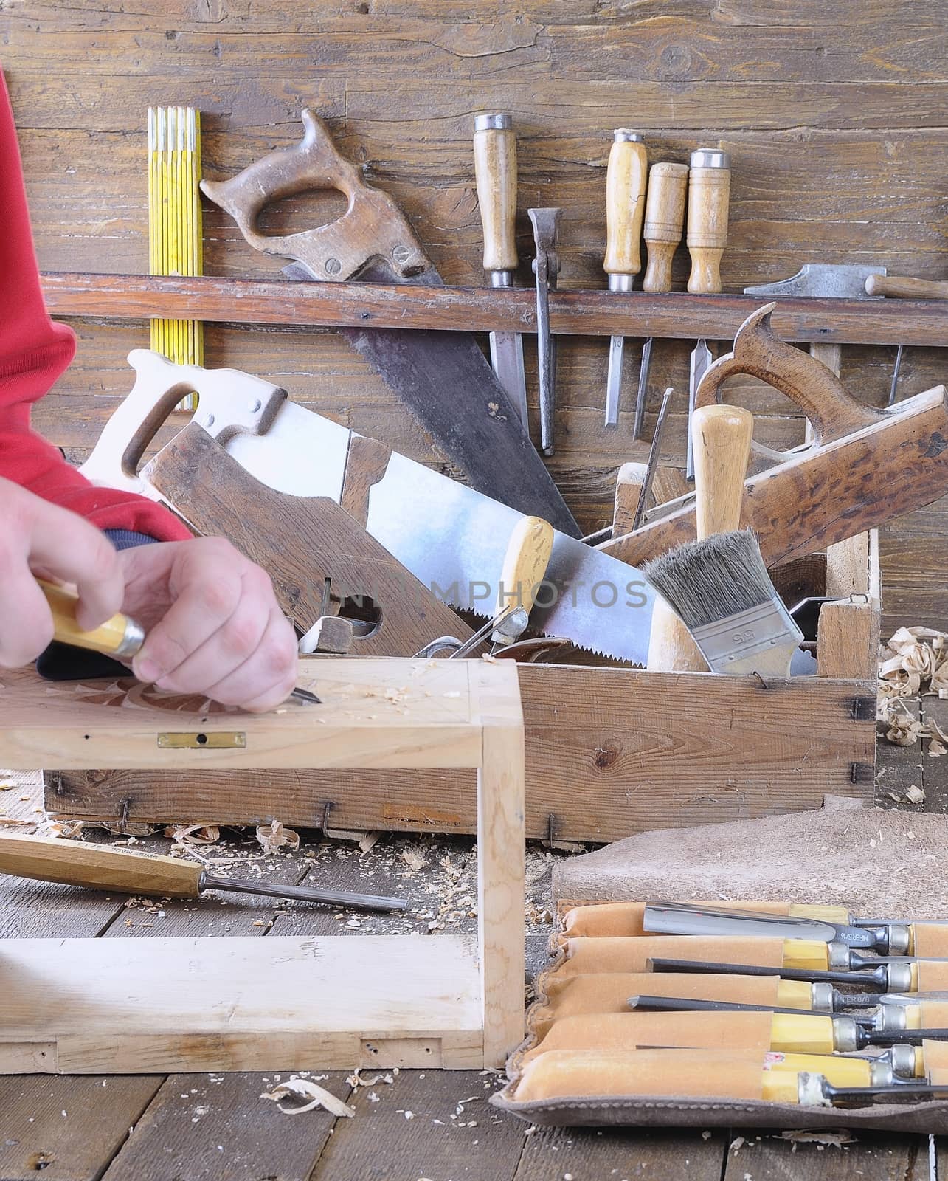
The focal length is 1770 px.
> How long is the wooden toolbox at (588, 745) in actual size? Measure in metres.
0.57
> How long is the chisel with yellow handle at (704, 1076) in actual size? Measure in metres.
0.22
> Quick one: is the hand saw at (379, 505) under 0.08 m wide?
no
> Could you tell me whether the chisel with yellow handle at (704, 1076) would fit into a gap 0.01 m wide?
no
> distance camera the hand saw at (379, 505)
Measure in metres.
1.46
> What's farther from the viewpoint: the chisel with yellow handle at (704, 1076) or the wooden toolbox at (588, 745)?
wooden toolbox
